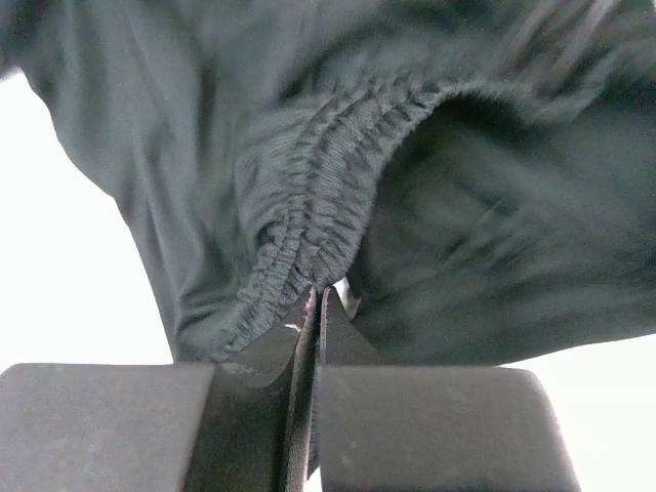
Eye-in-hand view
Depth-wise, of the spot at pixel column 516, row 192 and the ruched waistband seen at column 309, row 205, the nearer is the ruched waistband seen at column 309, row 205.
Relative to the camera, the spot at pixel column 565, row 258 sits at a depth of 19 centimeters.
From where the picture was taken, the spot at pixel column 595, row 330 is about 20 centimeters away.
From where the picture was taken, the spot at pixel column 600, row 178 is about 18 centimeters away.
